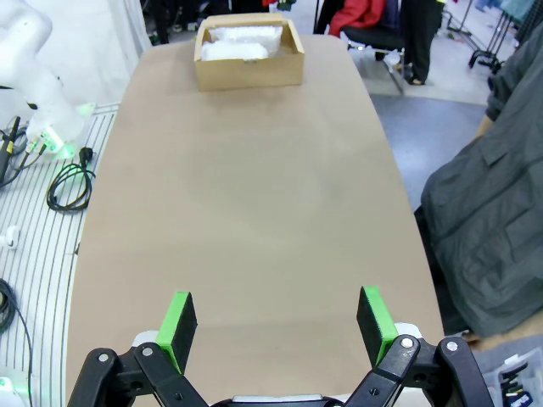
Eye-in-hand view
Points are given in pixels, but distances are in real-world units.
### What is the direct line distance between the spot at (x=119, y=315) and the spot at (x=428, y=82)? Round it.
Roughly 266 centimetres.

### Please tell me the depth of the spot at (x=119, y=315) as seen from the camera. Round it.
Roughly 42 centimetres from the viewpoint.

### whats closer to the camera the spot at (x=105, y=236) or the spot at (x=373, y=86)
Looks like the spot at (x=105, y=236).

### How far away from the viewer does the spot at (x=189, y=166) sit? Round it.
It's about 56 centimetres away.

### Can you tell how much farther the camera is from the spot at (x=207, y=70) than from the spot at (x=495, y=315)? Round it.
Something like 18 centimetres.

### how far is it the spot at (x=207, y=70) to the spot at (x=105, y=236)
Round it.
roughly 41 centimetres

